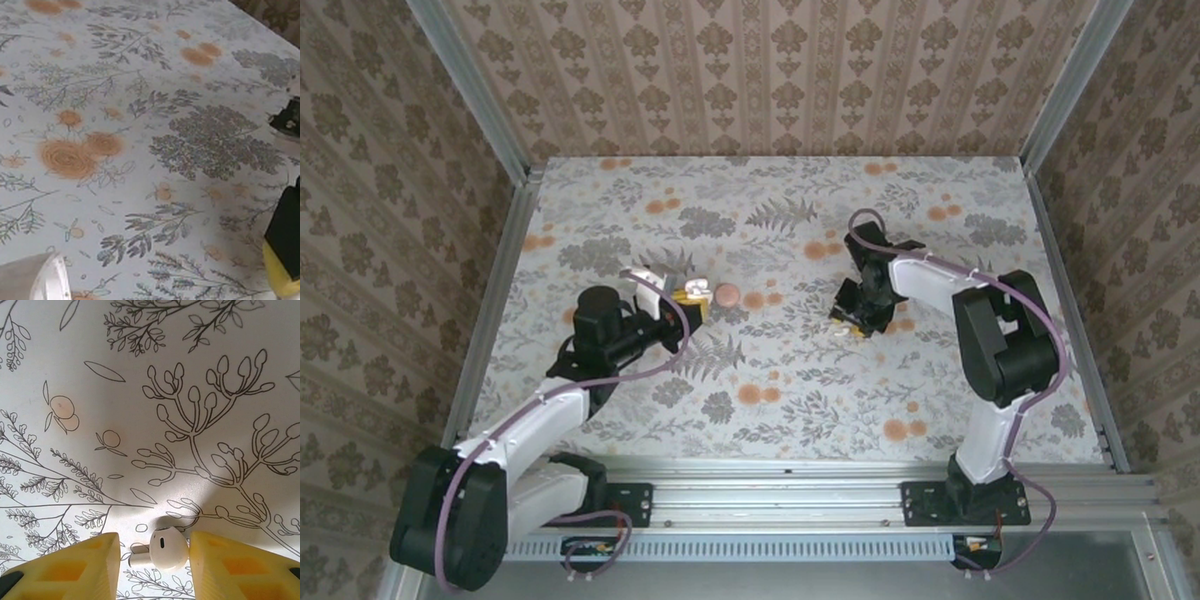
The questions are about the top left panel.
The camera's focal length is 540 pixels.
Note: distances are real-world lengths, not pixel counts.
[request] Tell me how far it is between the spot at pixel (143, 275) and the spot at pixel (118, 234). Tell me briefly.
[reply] Around 3.8 cm, point to point.
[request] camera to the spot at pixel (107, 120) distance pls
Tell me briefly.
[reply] 47.7 cm.
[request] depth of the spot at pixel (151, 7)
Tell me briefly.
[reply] Around 72.8 cm.
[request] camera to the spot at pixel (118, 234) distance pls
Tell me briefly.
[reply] 36.7 cm from the camera.
